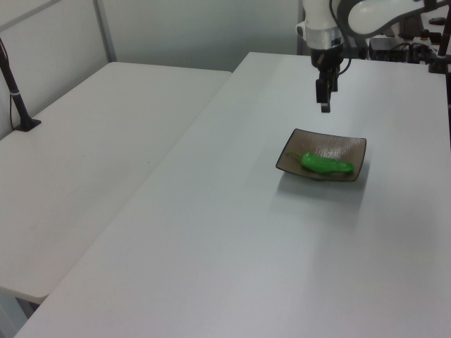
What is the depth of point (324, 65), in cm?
99.5
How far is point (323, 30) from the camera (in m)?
0.931
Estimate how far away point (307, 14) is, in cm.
93.4
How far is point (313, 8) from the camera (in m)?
0.906
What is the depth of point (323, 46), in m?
0.957
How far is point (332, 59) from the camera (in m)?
0.984
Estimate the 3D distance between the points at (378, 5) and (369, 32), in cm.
5.1
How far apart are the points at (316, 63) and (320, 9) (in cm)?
13.6
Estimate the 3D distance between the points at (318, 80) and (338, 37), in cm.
10.4
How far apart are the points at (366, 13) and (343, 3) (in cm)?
5.0
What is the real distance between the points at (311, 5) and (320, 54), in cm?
12.0
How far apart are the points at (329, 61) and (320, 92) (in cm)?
7.3
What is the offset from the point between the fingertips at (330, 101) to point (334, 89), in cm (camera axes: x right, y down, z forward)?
1.6, -3.5, 2.1
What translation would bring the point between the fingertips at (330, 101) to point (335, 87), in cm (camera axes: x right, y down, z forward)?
1.9, -3.8, 1.7
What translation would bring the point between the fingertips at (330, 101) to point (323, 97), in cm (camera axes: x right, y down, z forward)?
-3.2, 0.3, -7.0
